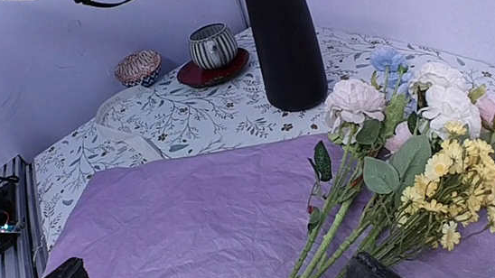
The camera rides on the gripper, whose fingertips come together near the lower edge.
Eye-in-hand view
**Question:** how far do I still have to push forward to be even with the large leaf located at (379,175)
Tell me briefly.
**Answer:** 136 mm or so.

**Question:** how far left-right is the large leaf located at (379,175) relative to the hand
Tell me briefly.
**Answer:** Just about 147 mm right.

